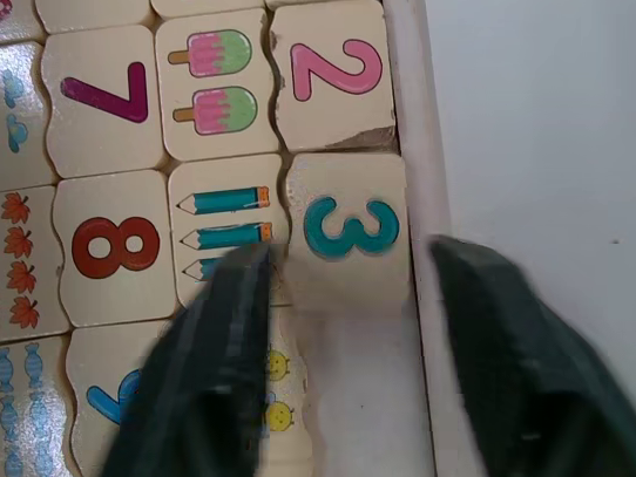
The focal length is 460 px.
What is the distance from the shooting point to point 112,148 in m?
0.110

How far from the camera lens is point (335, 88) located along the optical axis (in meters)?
0.110

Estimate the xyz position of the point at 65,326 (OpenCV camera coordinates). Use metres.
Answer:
(-0.061, 0.021, 0.111)

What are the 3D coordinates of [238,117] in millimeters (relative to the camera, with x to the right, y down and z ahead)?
(-19, -29, 110)

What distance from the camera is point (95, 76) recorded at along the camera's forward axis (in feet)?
0.360

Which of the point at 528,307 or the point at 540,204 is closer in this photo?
the point at 528,307

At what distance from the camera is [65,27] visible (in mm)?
110

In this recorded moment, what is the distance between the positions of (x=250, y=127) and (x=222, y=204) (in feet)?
0.065

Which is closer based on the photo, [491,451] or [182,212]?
[491,451]

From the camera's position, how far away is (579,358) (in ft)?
0.213

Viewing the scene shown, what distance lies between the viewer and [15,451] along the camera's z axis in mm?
110

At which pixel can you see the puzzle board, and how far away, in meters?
(397, 74), 0.112 meters

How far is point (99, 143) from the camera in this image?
110mm

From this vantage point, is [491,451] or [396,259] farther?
[396,259]

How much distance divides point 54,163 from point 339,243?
2.83 inches

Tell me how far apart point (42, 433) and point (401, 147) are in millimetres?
110

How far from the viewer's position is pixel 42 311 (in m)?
0.111

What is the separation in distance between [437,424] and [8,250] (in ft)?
0.368
